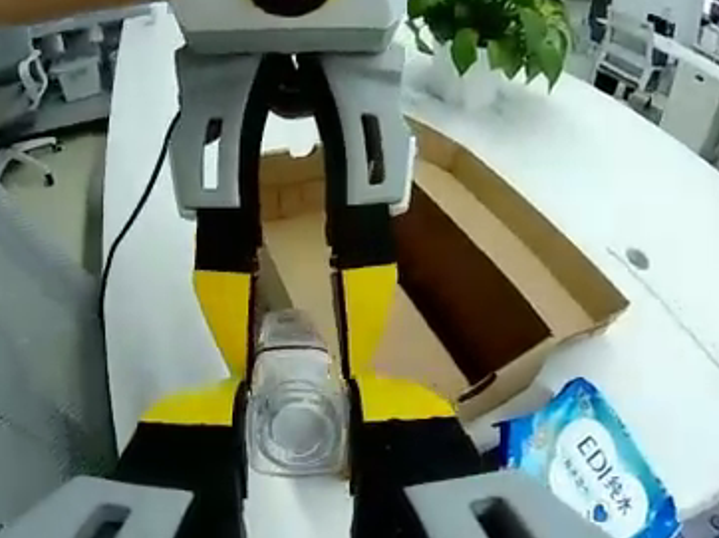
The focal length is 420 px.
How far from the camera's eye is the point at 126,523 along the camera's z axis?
0.158 feet

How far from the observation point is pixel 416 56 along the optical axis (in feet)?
3.113

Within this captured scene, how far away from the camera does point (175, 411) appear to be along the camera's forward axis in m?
0.086

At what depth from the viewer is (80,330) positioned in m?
0.319

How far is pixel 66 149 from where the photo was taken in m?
1.860

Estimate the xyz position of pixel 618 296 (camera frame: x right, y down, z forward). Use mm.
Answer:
(260, 38, 362)

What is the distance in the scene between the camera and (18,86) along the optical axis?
1375 mm

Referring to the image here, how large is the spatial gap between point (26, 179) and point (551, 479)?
2373mm

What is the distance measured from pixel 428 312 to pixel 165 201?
32.9 cm

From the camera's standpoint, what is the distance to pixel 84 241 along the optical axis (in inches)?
55.95

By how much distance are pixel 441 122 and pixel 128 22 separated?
1.283 metres

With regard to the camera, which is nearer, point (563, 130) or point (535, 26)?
point (535, 26)

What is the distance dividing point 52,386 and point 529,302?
37.4 centimetres

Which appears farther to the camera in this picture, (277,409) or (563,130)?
(563,130)

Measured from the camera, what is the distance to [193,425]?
0.269 feet

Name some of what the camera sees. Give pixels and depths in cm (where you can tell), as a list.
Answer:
- white table (692, 265)
- brown shoe box (535, 274): 41.5 cm
- blue wipes pack (588, 465): 25.1 cm
- potted plant (495, 46): 58.2 cm
- cap (298, 427): 11.0 cm

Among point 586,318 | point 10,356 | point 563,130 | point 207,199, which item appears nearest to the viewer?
point 207,199

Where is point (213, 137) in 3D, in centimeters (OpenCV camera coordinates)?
(-5.4, -4.8, 14.2)
